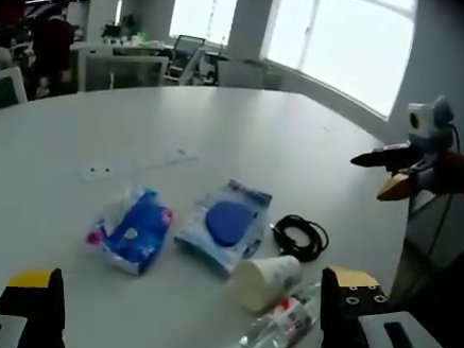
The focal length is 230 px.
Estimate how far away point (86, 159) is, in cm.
48.3
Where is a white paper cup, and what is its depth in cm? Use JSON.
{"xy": [261, 280], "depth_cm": 24.4}
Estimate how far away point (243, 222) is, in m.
0.385
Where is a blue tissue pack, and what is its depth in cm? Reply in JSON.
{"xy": [221, 232], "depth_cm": 35.0}
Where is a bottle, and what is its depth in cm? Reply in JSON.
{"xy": [280, 328], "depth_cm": 20.4}
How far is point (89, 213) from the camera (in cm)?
36.1
